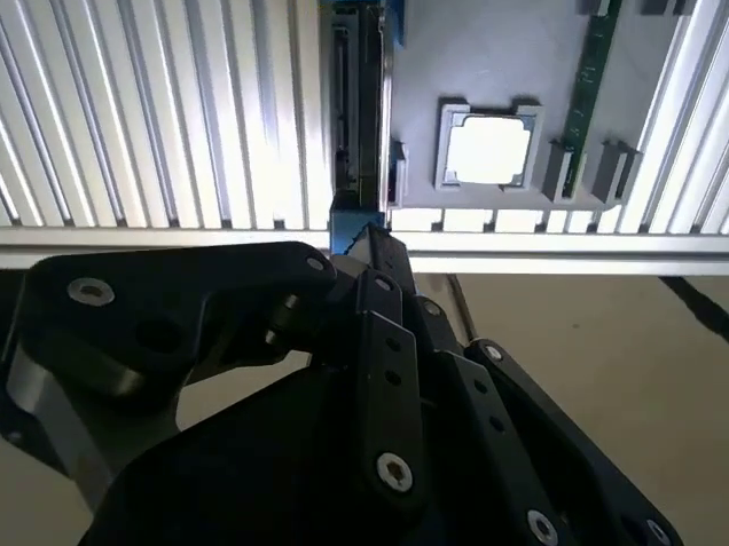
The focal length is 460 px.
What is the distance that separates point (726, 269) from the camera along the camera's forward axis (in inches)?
14.06

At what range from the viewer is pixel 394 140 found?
300mm

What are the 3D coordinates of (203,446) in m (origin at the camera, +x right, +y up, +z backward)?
(-0.023, -0.025, -0.065)

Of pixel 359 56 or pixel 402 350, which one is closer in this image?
pixel 402 350

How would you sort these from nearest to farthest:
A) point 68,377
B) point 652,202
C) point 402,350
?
point 68,377 → point 402,350 → point 652,202

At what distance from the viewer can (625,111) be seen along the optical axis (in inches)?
11.42

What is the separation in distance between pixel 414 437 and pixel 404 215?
282 mm

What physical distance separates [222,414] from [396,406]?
0.094 ft

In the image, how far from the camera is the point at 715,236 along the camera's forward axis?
345mm

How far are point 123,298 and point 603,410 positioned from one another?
176.3cm

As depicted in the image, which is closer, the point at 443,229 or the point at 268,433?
the point at 268,433

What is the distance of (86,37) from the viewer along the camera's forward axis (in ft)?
0.913

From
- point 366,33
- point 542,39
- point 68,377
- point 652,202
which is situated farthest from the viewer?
point 652,202

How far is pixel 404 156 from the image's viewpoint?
301 mm

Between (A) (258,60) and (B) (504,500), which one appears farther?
(A) (258,60)

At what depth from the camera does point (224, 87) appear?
29.3 cm

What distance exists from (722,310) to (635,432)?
3.345 feet

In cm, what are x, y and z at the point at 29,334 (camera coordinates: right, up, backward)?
(-4.7, -0.9, -6.3)

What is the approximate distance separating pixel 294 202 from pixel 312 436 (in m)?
0.276

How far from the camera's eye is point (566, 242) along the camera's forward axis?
348 millimetres

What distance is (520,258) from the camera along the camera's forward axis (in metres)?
0.352

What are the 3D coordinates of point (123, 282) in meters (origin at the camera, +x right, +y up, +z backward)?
(-0.042, -0.002, -0.078)

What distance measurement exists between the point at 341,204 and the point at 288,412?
10.6 centimetres
